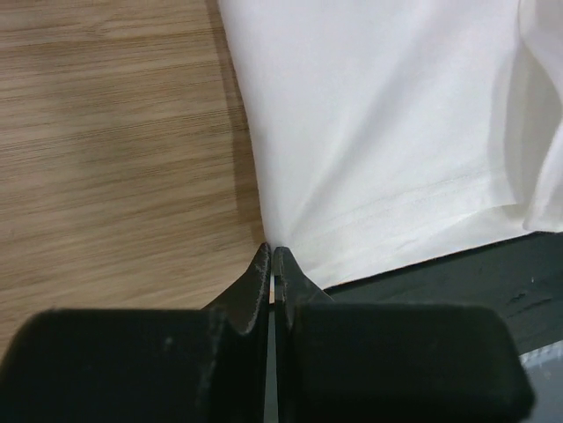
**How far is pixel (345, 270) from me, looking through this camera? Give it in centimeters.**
18.0

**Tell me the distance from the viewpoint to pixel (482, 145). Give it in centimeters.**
17.0

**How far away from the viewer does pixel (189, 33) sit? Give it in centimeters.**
12.2

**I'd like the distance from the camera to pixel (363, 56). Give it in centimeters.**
13.7

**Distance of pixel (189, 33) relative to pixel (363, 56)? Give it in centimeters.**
6.7

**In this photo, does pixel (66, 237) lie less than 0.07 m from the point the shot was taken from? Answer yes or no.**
no

